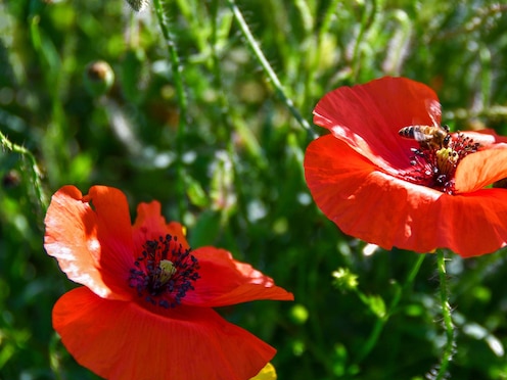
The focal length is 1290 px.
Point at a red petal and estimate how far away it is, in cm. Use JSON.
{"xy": [411, 205], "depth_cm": 32.9}
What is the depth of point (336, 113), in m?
0.353
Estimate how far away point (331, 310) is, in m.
0.460
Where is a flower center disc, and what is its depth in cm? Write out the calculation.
Position in the image: (439, 161)
Endpoints: (411, 182), (470, 138)
Apparent size = sqrt((470 - 411)^2 + (182 - 138)^2) = 74 px
Physical size: about 2.1 cm
Depth = focal length * physical size / apparent size = 1290 * 2.1 / 74 = 36.6 cm
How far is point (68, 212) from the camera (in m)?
0.331
